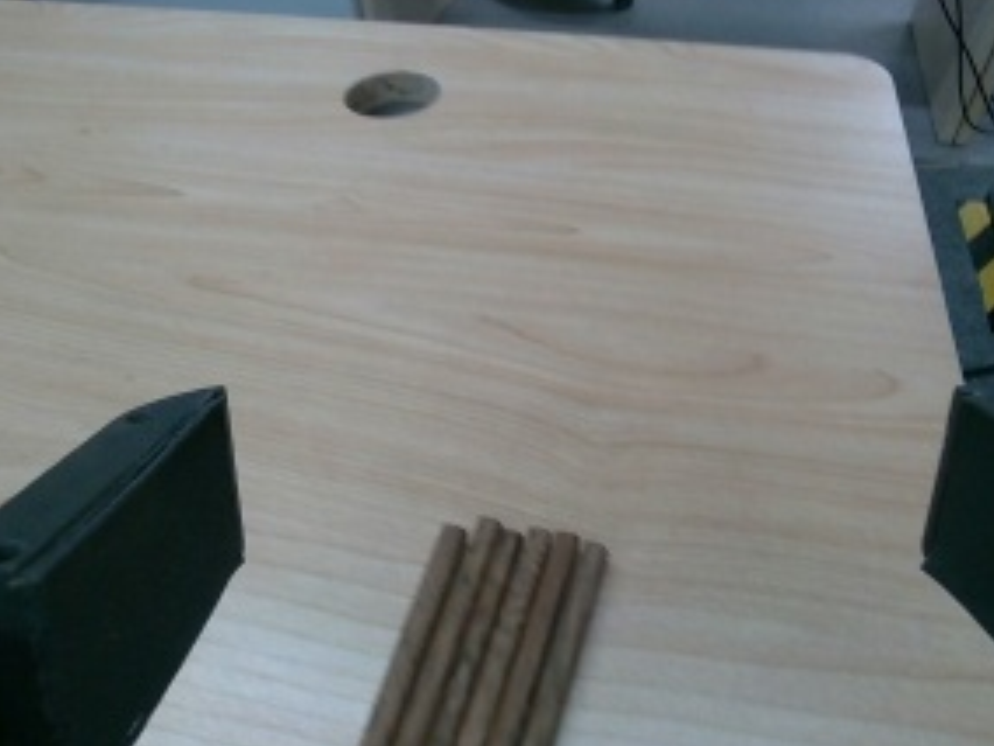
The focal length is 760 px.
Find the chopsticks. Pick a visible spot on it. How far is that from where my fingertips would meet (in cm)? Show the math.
Where the fingertips would meet: at (572, 411), depth ≈ 11.2 cm
Chopsticks: at (491, 660), depth ≈ 18.3 cm
Forward = object depth - fingertip depth = 18.3 - 11.2 = 7.1 cm
Right of the fingertips ≈ -1.4 cm
Down from the fingertips ≈ 6.4 cm
Distance = sqrt(forward^2 + right^2 + down^2) = sqrt(7.1^2 + (-1.4)^2 + 6.4^2) = 9.7 cm
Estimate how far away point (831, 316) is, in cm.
26.8
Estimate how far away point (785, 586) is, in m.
0.200
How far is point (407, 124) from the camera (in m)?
0.369
